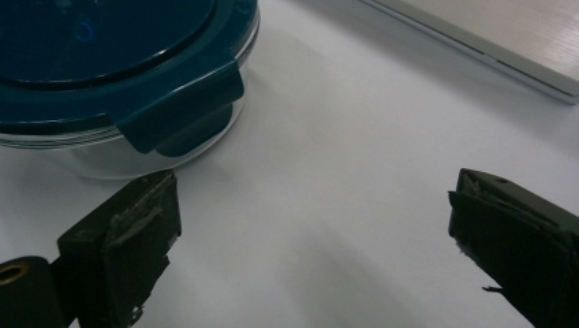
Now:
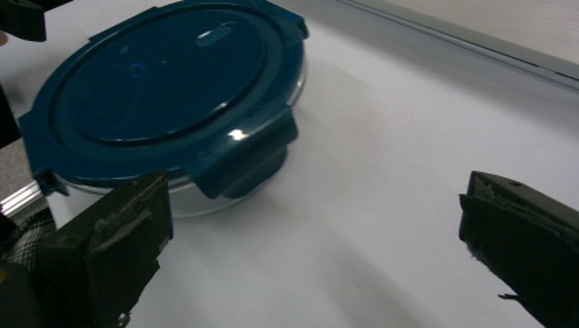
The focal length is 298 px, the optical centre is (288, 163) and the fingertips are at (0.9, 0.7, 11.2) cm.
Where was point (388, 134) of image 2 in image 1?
[342, 107]
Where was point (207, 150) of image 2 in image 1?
[138, 97]
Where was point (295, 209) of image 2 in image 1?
[242, 177]
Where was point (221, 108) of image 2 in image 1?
[160, 55]
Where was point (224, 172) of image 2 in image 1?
[155, 122]
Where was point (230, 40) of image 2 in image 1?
out of view
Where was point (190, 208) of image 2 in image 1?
[122, 170]
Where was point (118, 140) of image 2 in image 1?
[38, 81]
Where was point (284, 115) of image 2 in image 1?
[229, 68]
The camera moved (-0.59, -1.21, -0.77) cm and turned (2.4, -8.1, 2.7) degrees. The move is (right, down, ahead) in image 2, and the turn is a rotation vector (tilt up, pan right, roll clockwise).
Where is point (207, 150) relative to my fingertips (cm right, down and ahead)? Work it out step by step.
Match in image 1: (138, 97)
Lens distortion: small
Without the rotation = (138, 97) rotated by (-2.4, 8.1, -2.7) degrees = (186, 119)
Shift in y = 119 - 150 = -31 px
Pixels from centre = 119 - 163 = -44 px
Depth = (focal length * move down - pixels from centre * move ahead) / shift = (298 * (-1.21) - (-44) * (-0.77)) / (-31) = (-360.58 - 33.88) / (-31) = -394.46 / (-31) = 12.7 cm
Right of the camera = (x - centre x) * depth / focal length = (207 - 288) * 12.7 / 298 = -3.5 cm
Down from the camera = (y - centre y) * depth / focal length = (150 - 163) * 12.7 / 298 = -0.6 cm
Offset = (right, down, depth) - fingertips = (-3.5, -0.6, 12.7) - (0.9, 0.7, 11.2) = (-4.4, -1.3, 1.5) cm
Would closing now pinch that exact spot? no
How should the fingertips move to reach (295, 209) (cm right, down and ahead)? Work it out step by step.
Match in image 1: (242, 177)
Lens distortion: small
Without the rotation = (242, 177) rotated by (-2.4, 8.1, -2.7) degrees = (285, 190)
Shift in y = 190 - 209 = -19 px
Pixels from centre = 190 - 163 = 27 px
Depth = (focal length * move down - pixels from centre * move ahead) / shift = (298 * (-1.21) - 27 * (-0.77)) / (-19) = (-360.58 - (-20.79)) / (-19) = -339.79 / (-19) = 17.9 cm
Right of the camera = (x - centre x) * depth / focal length = (295 - 288) * 17.9 / 298 = 0.4 cm
Down from the camera = (y - centre y) * depth / focal length = (209 - 163) * 17.9 / 298 = 2.8 cm
Offset = (right, down, depth) - fingertips = (0.4, 2.8, 17.9) - (0.9, 0.7, 11.2) = (-0.5, 2.1, 6.7) cm
Would closing now pinch that exact spot? no
